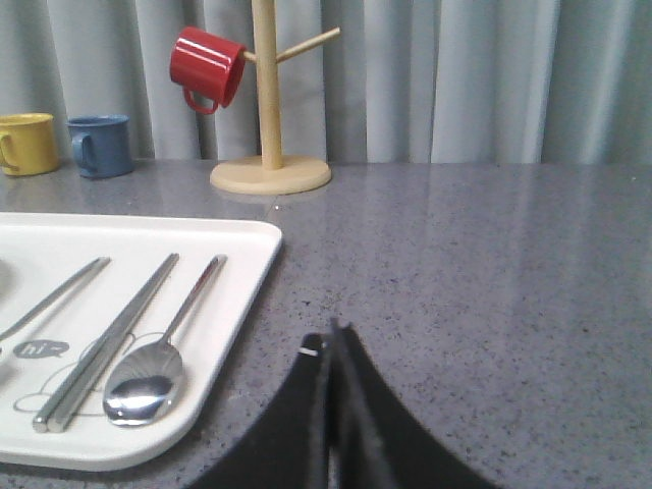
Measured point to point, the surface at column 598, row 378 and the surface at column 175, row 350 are 223 millimetres apart.
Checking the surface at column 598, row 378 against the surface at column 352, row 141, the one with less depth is the surface at column 598, row 378.
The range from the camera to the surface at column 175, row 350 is 268 millimetres.
